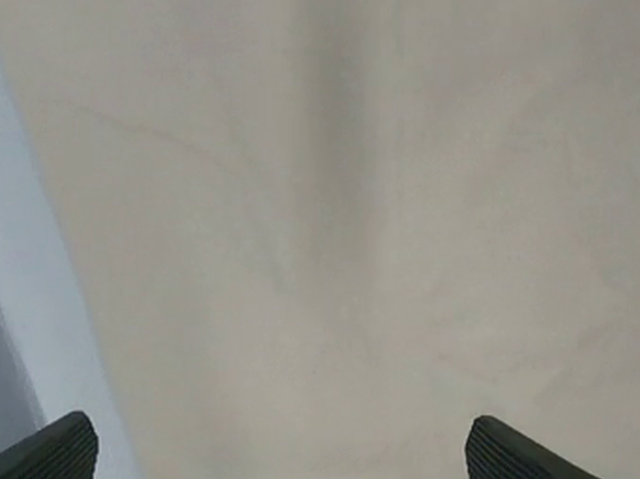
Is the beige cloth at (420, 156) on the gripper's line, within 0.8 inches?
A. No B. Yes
A. No
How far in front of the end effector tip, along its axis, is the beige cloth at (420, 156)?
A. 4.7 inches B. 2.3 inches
A. 4.7 inches
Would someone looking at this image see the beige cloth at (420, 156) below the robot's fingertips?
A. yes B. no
B. no
